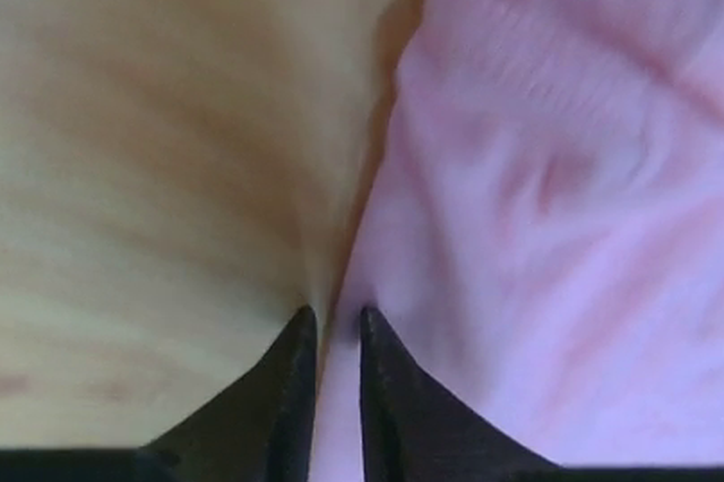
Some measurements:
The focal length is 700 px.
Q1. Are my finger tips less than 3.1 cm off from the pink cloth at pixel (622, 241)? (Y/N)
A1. N.

